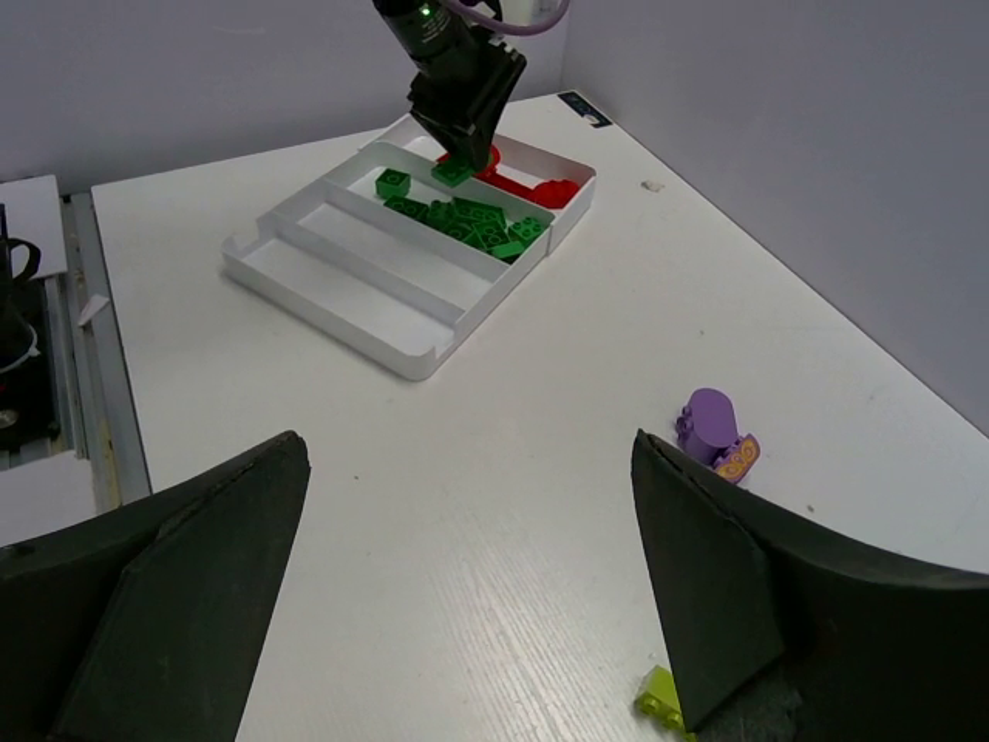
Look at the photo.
> Is the yellow-green lego at (657, 699) located at the right of the gripper, in this picture?
Yes
